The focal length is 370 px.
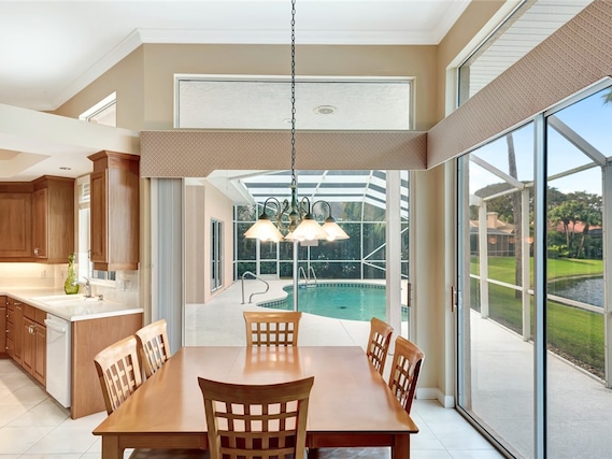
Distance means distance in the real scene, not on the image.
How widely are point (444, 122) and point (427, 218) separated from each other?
0.92 m

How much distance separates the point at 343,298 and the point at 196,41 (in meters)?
3.15

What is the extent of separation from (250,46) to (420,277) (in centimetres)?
276

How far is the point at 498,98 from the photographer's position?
2414 mm

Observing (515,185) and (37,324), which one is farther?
(37,324)

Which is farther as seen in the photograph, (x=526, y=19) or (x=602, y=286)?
(x=526, y=19)

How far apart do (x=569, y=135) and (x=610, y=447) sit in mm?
1914

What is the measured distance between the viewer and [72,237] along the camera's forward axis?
14.9 ft

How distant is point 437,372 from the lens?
11.7ft

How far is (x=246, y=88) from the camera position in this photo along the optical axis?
356 centimetres

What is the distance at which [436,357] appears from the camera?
356 centimetres

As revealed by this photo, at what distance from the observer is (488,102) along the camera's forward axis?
252cm

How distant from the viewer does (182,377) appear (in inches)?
81.8

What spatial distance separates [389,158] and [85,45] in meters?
3.22

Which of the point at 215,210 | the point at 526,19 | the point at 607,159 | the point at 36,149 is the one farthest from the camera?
the point at 215,210

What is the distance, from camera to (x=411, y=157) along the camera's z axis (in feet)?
11.5

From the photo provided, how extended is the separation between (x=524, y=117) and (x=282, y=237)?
1.57m

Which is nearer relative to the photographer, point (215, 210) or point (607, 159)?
point (607, 159)

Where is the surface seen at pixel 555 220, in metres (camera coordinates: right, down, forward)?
(1.49, -0.05, 2.25)

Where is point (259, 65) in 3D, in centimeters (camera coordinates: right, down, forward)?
(-45, -159, 352)

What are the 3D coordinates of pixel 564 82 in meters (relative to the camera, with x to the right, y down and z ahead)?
(1.29, -0.74, 1.90)

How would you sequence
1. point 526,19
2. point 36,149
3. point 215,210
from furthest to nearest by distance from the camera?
point 215,210
point 36,149
point 526,19

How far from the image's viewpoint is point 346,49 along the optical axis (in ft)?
11.7
